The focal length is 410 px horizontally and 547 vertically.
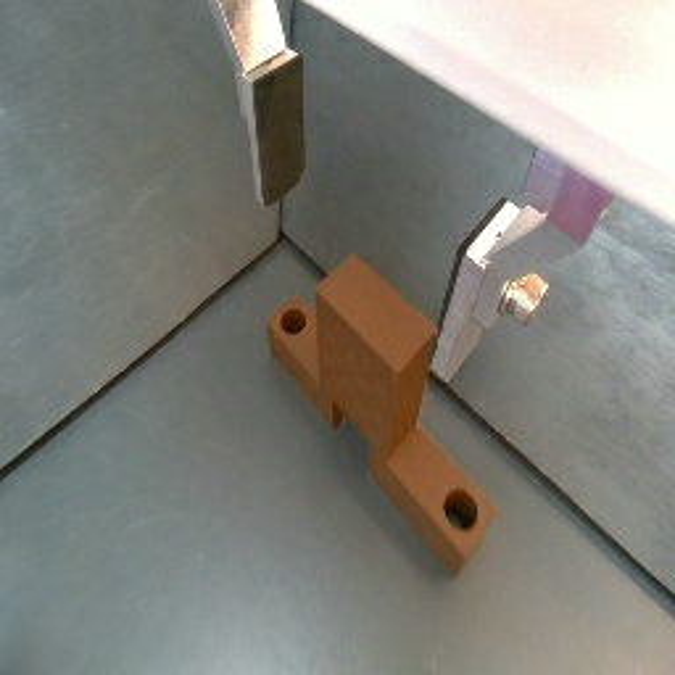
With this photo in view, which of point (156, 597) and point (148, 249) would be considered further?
point (148, 249)

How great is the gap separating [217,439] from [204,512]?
0.134 ft

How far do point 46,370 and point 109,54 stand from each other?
18.2 centimetres

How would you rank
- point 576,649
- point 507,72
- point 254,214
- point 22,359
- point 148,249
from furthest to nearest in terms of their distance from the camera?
point 254,214 > point 148,249 > point 22,359 > point 576,649 > point 507,72

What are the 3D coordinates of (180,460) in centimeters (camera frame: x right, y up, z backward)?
(-10.4, -6.2, -28.7)

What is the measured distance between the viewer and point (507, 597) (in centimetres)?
24.1

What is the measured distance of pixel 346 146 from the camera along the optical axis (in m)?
0.351

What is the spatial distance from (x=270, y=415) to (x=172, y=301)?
0.111 meters

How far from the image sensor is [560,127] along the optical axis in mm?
63

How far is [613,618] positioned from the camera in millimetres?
235

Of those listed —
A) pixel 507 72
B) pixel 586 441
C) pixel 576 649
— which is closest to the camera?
pixel 507 72

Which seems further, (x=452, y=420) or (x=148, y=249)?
(x=148, y=249)

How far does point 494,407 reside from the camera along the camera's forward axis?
0.284m

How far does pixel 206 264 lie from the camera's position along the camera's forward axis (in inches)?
13.79

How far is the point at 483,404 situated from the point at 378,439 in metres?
0.090

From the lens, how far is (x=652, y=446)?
239mm

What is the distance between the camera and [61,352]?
0.968 ft

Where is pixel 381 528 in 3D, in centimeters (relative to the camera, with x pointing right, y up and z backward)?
(3.3, -9.0, -26.2)

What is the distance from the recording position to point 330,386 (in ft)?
0.868

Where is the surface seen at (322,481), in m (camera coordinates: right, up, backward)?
(-0.004, -0.071, -0.278)

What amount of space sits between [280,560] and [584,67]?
243mm

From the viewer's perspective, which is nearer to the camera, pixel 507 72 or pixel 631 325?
pixel 507 72

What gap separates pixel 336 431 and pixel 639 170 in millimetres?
251
